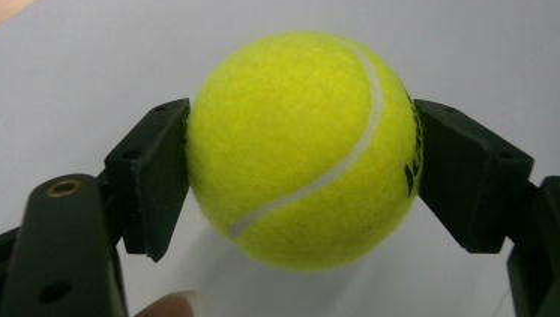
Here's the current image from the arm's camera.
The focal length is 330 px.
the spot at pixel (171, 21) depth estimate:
191 millimeters
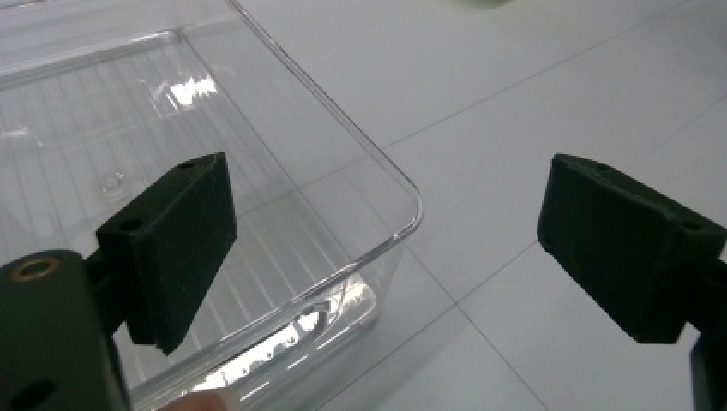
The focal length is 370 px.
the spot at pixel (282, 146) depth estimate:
209 millimeters
